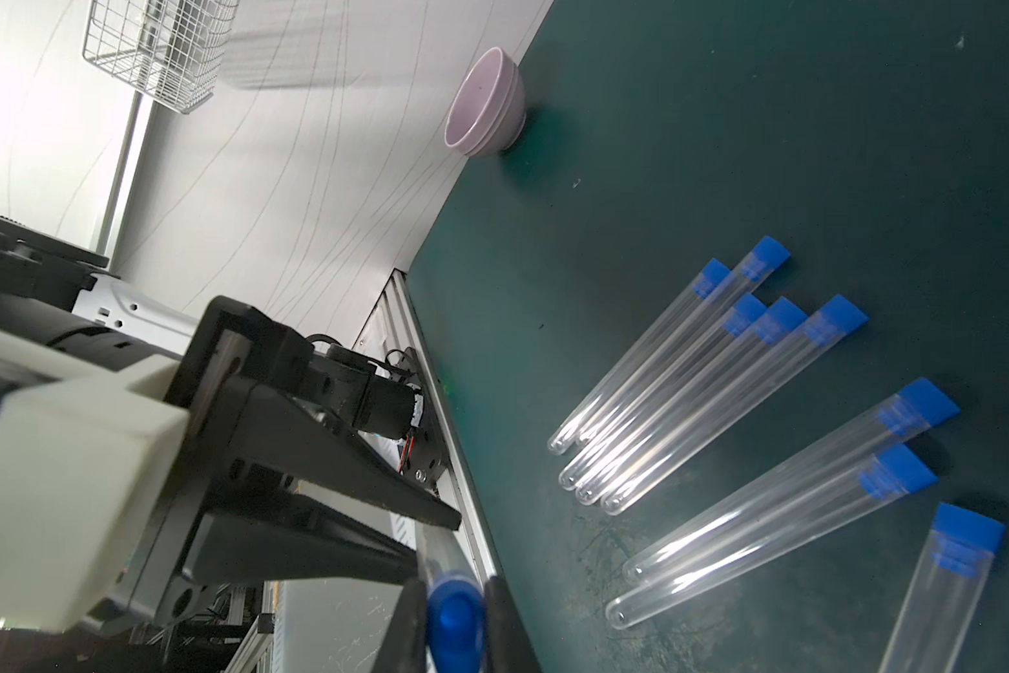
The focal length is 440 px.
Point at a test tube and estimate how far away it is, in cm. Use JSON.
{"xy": [893, 473], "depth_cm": 16.8}
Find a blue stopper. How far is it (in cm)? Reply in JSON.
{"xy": [457, 605], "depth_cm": 8.3}
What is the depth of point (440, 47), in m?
0.578
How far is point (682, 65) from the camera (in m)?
0.340
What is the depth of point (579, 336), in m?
0.339
